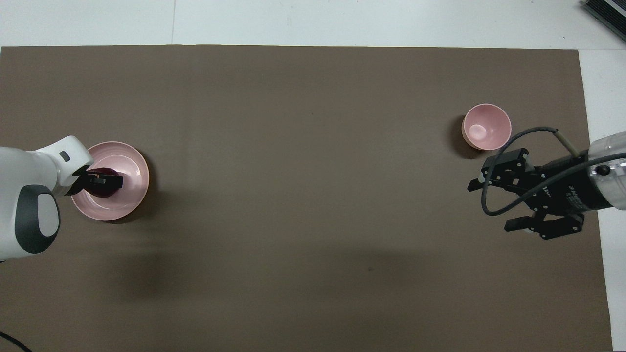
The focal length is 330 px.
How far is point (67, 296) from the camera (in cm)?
82.0
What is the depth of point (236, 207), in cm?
86.5
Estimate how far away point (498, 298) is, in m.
0.847
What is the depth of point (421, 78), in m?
0.925
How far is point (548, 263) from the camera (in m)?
0.856
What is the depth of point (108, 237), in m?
0.848
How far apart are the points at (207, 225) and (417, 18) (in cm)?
81.6
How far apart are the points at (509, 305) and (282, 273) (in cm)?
58.0
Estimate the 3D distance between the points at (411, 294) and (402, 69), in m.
0.601
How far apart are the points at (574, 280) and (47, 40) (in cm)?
154.9
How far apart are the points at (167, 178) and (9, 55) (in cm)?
58.1
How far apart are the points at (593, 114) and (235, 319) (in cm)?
108.9
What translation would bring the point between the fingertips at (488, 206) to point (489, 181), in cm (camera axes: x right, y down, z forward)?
-2.4, -4.1, -5.1
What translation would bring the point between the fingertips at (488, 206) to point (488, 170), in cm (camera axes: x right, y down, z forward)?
-3.3, -5.7, -6.3
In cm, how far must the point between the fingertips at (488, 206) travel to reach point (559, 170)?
14.1
